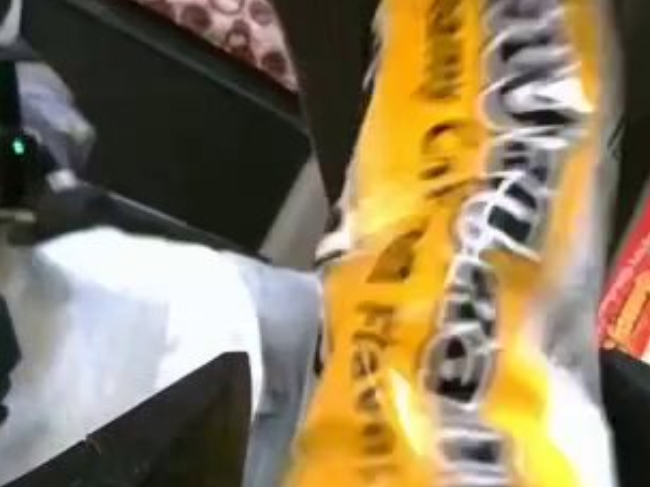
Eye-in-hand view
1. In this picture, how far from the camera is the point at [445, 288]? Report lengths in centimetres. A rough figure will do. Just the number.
8
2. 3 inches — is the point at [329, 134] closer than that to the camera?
no
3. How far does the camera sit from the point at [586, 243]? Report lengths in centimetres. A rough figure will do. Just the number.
8
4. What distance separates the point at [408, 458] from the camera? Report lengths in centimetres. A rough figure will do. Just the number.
7
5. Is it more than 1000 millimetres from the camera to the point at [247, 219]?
yes
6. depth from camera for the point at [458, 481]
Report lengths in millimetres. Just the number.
67
